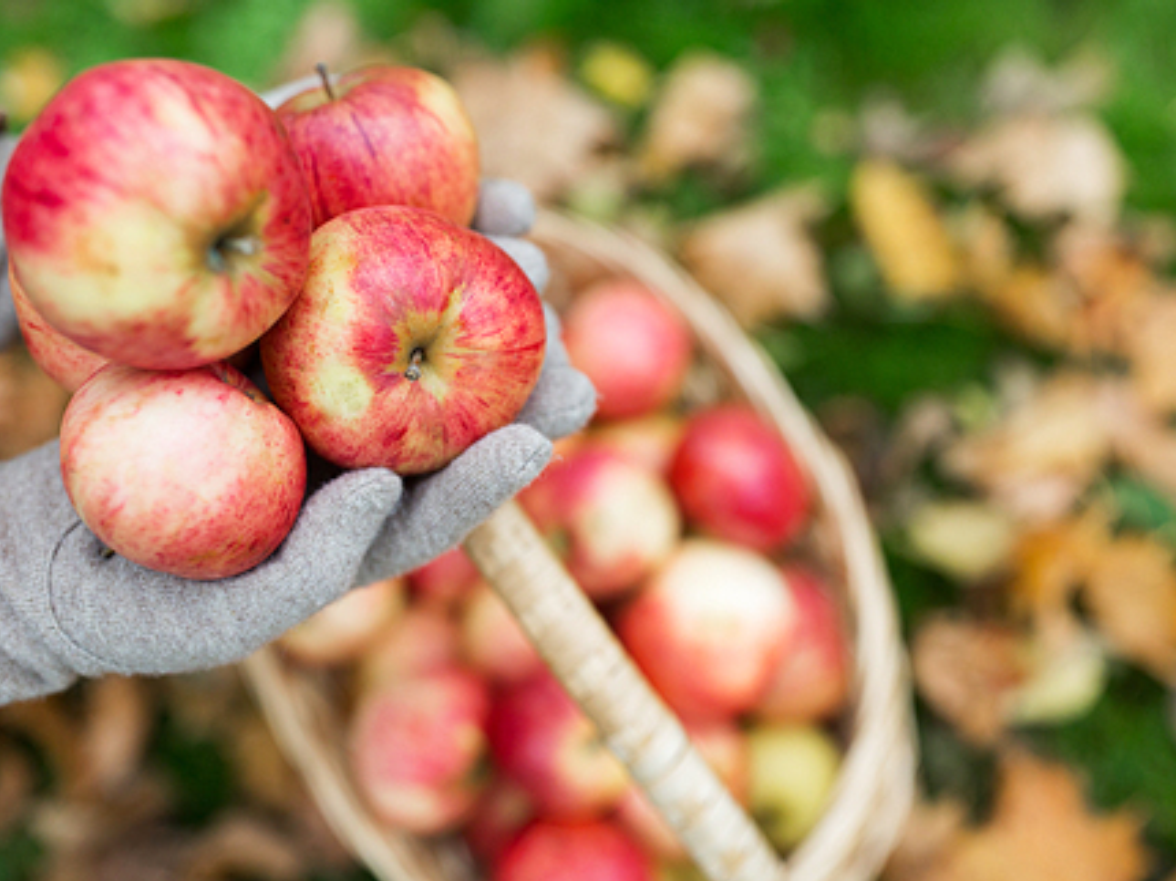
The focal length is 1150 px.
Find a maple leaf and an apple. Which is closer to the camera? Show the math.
Maple leaf: pixel (761, 258), depth ≈ 62.3 cm
Apple: pixel (157, 214), depth ≈ 31.6 cm
Compare the depths: 31.6 < 62.3
Answer: apple
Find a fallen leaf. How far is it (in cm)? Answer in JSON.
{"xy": [1035, 852], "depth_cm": 53.8}
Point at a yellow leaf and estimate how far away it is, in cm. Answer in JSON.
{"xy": [903, 231], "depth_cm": 64.5}
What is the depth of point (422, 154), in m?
0.388
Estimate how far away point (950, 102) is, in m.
0.707
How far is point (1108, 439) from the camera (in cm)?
61.8
